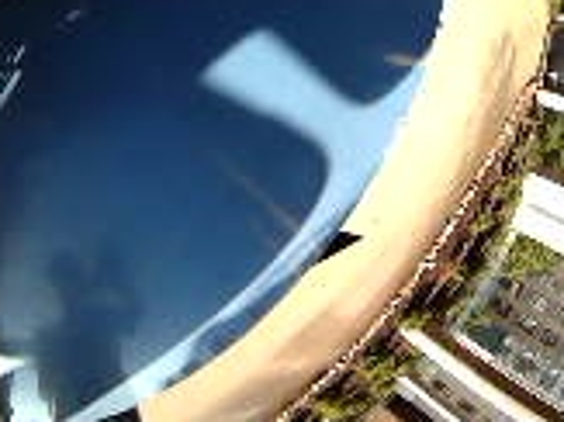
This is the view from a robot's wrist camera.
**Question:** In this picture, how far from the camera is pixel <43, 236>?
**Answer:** The camera is 3.6 in from pixel <43, 236>.

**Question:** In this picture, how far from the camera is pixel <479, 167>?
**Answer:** The camera is 143.7 in from pixel <479, 167>.

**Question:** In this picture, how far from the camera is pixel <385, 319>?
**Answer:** The camera is 157.5 in from pixel <385, 319>.

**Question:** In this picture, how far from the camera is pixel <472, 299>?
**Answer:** The camera is 182.0 in from pixel <472, 299>.

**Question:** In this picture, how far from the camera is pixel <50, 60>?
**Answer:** The camera is 2.3 in from pixel <50, 60>.

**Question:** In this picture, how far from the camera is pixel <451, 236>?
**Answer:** The camera is 160.8 in from pixel <451, 236>.

